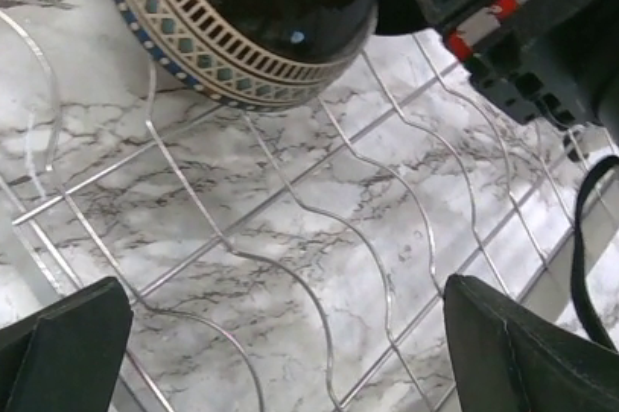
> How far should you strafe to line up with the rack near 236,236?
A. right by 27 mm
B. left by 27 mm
B
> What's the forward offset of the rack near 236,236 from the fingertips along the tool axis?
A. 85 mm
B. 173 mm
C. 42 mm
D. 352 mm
A
